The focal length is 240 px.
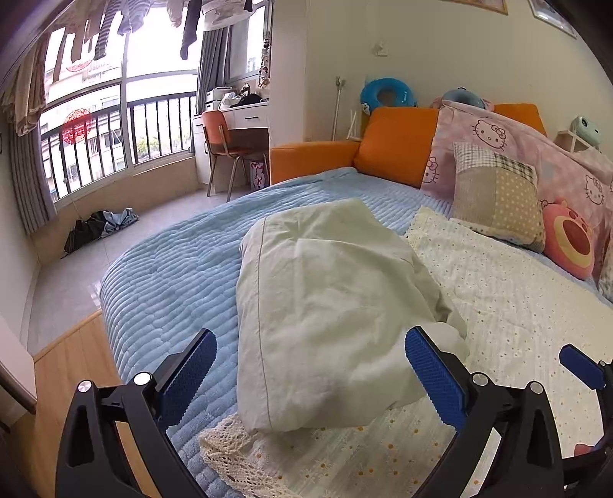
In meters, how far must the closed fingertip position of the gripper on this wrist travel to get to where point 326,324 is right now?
0.101

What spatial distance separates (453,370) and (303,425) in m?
0.147

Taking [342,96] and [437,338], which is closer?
[437,338]

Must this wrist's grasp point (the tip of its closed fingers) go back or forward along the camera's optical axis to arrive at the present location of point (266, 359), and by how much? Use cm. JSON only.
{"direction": "forward", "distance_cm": 7.1}

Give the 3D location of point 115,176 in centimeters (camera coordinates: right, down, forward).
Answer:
(-170.5, -77.0, 144.8)

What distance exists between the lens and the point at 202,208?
1767 mm

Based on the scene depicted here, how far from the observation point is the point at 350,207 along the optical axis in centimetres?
38.6

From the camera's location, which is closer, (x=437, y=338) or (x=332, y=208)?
(x=437, y=338)

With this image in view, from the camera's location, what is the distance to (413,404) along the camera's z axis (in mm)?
222

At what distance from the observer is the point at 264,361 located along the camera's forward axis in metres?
0.200

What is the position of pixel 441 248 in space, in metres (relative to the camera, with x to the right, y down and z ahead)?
(0.321, -0.036, 0.507)

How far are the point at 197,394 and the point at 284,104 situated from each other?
1.344 meters

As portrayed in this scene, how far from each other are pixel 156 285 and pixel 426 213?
74.4cm

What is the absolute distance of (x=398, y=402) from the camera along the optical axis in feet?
0.621

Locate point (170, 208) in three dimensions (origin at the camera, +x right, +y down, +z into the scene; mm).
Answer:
(-1208, -484, 1777)

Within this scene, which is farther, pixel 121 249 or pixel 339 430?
pixel 121 249

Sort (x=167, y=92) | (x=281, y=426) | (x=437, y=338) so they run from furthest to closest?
(x=167, y=92), (x=437, y=338), (x=281, y=426)

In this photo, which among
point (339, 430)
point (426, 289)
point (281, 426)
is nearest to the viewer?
point (281, 426)

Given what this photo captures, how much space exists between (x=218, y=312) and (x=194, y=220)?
33.0 centimetres

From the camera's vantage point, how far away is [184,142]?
1.990 meters

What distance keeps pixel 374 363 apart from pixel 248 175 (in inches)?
89.94

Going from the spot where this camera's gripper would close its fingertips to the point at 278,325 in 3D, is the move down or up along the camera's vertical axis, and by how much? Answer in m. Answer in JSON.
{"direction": "down", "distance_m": 0.026}

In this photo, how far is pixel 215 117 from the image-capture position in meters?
1.447

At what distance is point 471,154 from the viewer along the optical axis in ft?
2.059

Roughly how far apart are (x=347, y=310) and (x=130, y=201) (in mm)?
2226

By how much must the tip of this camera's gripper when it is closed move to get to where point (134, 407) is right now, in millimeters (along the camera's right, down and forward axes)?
(-53, 9, -84)

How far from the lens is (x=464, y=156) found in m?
0.650
